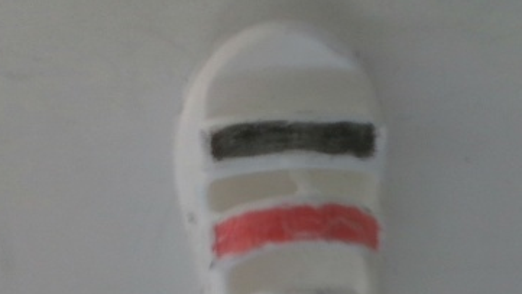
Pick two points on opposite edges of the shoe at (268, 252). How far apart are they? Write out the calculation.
Real span ≈ 4.5 cm
Opposite edges: (195, 255), (380, 248)
Span in the image = √((380 - 195)² + (255 - 248)²) = 185 px
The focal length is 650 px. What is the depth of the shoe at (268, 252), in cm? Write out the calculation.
Depth = focal length × real span / span in the image = 650 × 4.5 / 185 = 15.8 cm
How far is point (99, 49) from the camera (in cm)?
17.7
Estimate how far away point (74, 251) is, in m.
0.19
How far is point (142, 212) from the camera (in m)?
0.19
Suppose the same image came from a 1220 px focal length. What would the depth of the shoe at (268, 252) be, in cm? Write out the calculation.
Depth = focal length × real span / span in the image = 1220 × 4.5 / 185 = 29.7 cm
